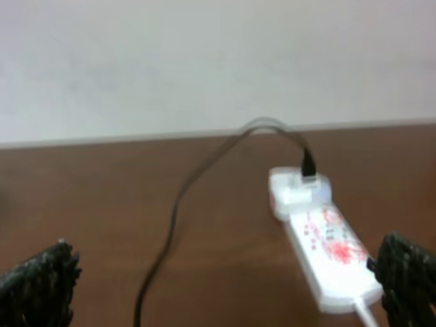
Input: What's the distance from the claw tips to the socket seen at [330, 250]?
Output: 9.8 in
